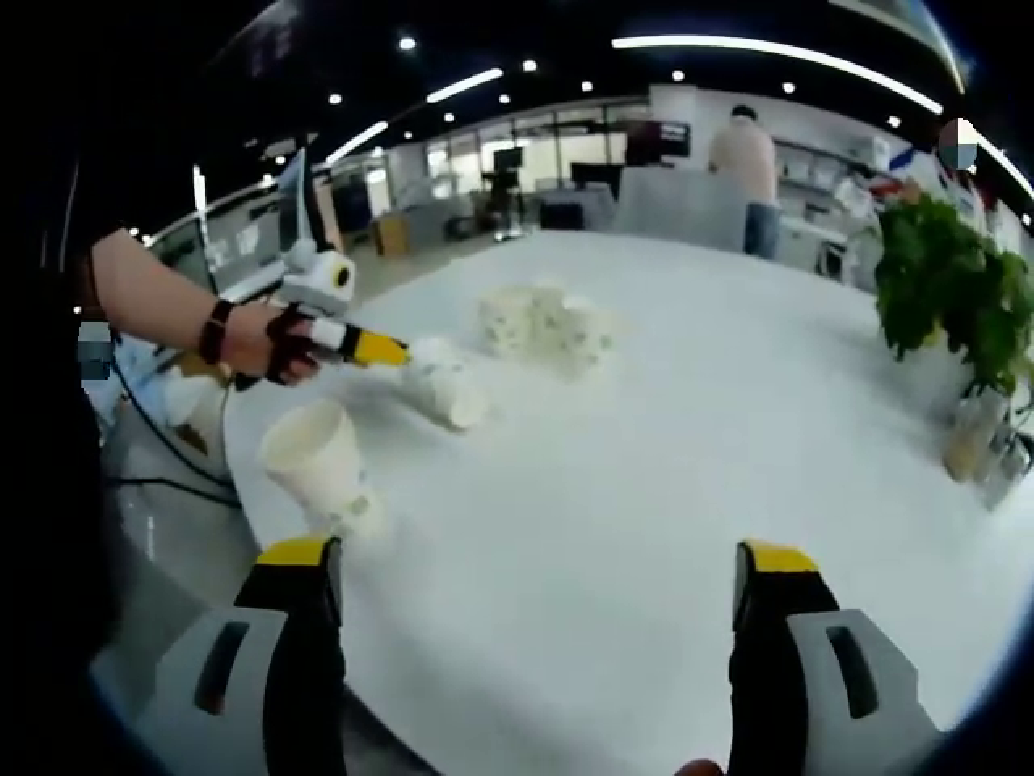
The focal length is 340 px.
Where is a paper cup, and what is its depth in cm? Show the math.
Location: (504, 311)
Edges: (505, 288), (505, 358)
Apparent size = 358 - 288 = 70 px
Actual size ≈ 8.8 cm
Distance = focal length · actual size / apparent size = 340 · 8.8 / 70 = 42.7 cm
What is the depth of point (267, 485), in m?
0.277
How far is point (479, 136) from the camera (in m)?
4.717
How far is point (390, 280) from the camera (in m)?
4.054
